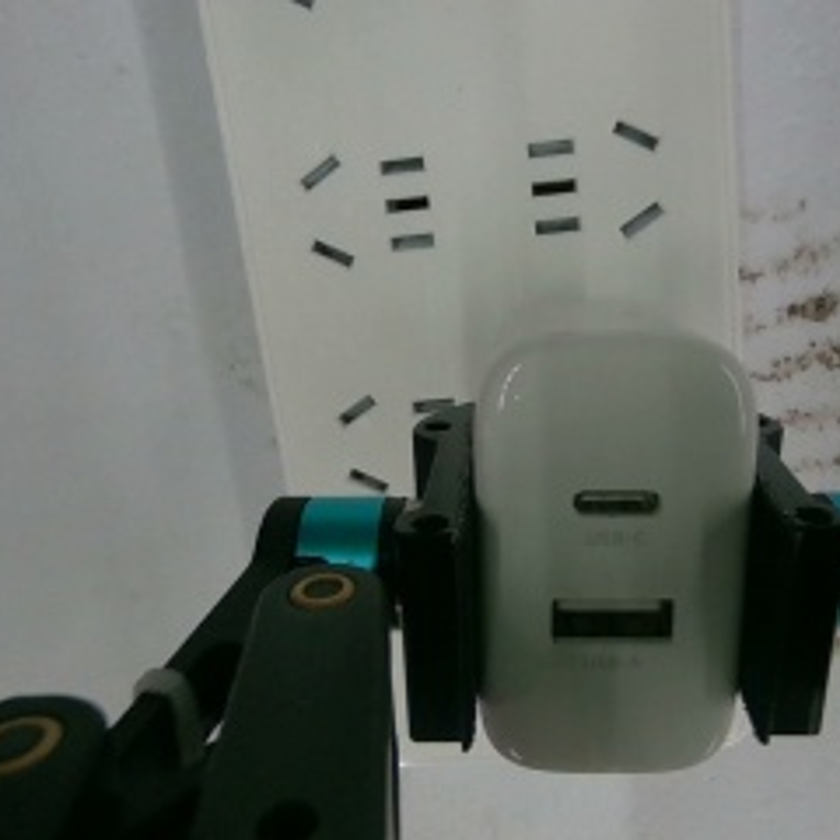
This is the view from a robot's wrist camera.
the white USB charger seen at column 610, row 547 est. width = 3.0 centimetres
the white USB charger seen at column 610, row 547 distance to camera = 8.6 centimetres
